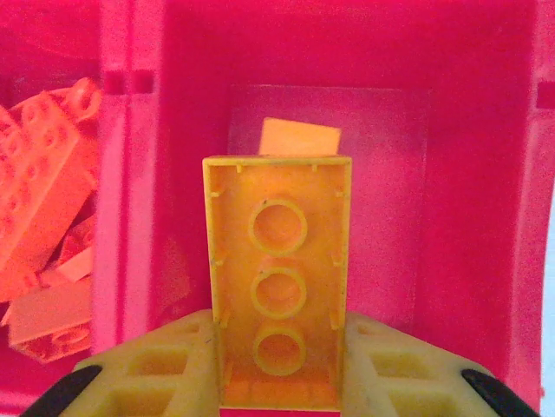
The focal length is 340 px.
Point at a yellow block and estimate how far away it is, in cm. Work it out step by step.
Pixel: (286, 138)
Edge pixels: (262, 135), (337, 147)
Size in pixels = √((337 − 262)² + (147 − 135)²) = 76 px
Actual size ≈ 3.1 cm
Depth = focal length × actual size ÷ size in pixels = 340 × 3.1 ÷ 76 = 13.9 cm
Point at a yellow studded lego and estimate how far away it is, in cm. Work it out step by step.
Pixel: (278, 210)
Edge pixels: (212, 283), (345, 283)
Size in pixels = 345 − 212 = 133 px
Actual size ≈ 3.2 cm
Depth = focal length × actual size ÷ size in pixels = 340 × 3.2 ÷ 133 = 8.2 cm
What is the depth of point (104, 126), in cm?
10.1
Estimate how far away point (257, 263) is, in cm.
8.5
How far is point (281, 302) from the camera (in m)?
0.09
